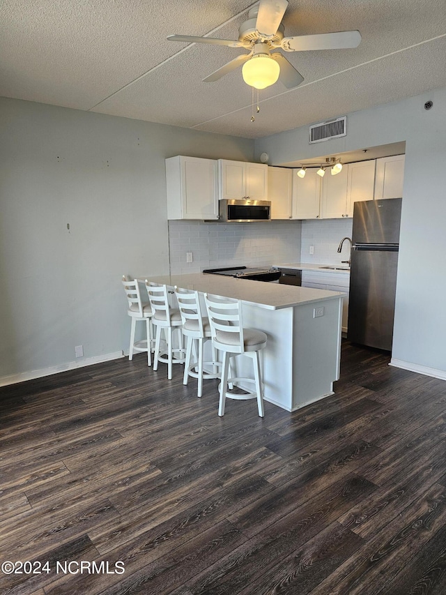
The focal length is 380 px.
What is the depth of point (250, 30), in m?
2.141
